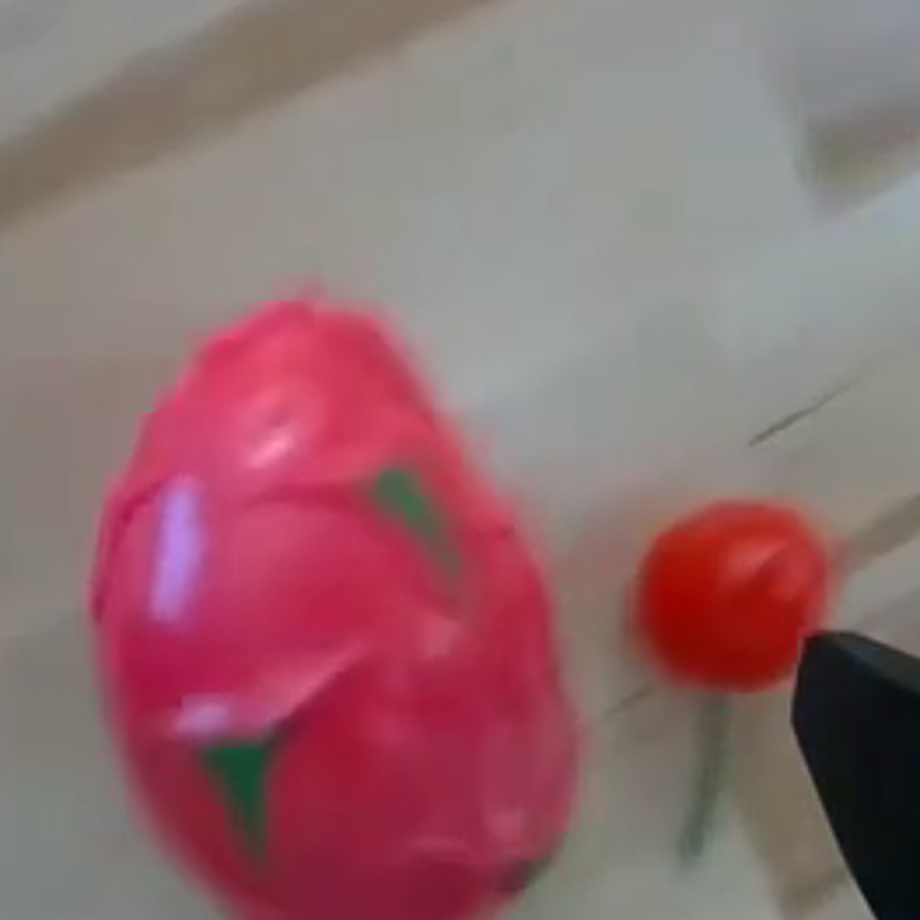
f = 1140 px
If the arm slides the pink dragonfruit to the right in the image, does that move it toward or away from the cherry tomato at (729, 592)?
toward
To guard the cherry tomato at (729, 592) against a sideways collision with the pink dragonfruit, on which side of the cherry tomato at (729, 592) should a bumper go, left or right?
left
